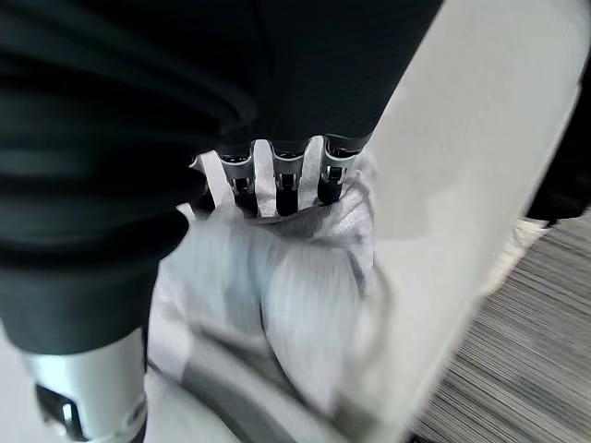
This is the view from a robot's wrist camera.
Which of these is closer to the viewer: the point at <371, 294> or the point at <356, 67>? Tell me briefly. The point at <356, 67> is in front.
Tell me how far into the scene the point at <163, 419> sits, measured from the camera. Tell me briefly. Roughly 0.144 m.
The point at <237, 121> — depth? Tell me briefly. Around 0.072 m.
What distance is the point at <195, 92> from the camera at? Tell me briefly. It's about 0.055 m away.
Depth to the point at <255, 94>, please. Tell me briefly. 0.064 m from the camera.
Distance from the point at <195, 92> to the point at <371, 294>? Tell me briefly. 0.139 m
What's the distance from my viewpoint to the point at <140, 51>? Tell me briefly. The camera is 0.045 m from the point at <140, 51>.
